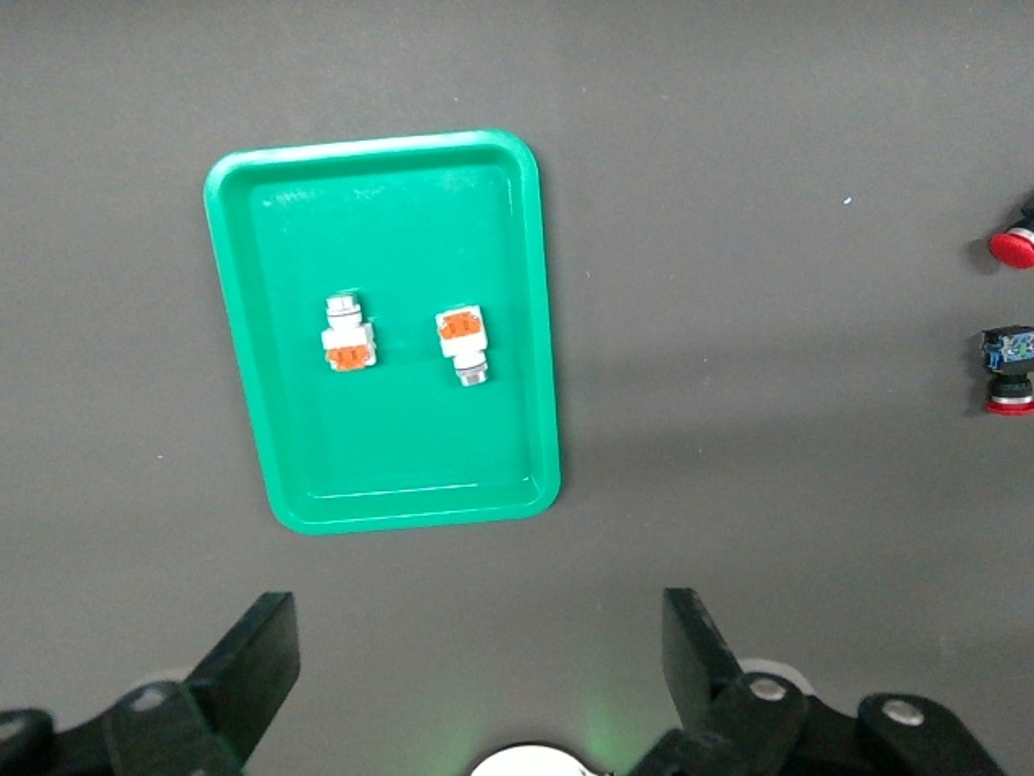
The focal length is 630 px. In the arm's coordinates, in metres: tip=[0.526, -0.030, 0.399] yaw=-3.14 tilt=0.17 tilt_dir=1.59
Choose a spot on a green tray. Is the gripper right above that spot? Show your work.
Green tray: pixel (422, 225)
Going straight down, the gripper lands at: (507, 350)
Offset right in the image ≈ -0.068 m
Offset up in the image ≈ 0.108 m
Image right, in the arm's axes = (cos(yaw), sin(yaw)) = (cos(-3.14), sin(-3.14)) = (-1.000, -0.002)
Image up, in the arm's axes = (-sin(yaw), cos(yaw)) = (0.002, -1.000)
Move = offset right · image right + offset up · image up = -0.068 · (-1.000, -0.002) + 0.108 · (0.002, -1.000) = (0.068, -0.108) m
Target = tip + move = (0.526, -0.030) + (0.068, -0.108) = (0.594, -0.138) m
Distance to move = √(0.068² + (-0.108)²) = 0.128 m
Lined up (within 0.02 m)? 0.128 ≥ 0.02, so no
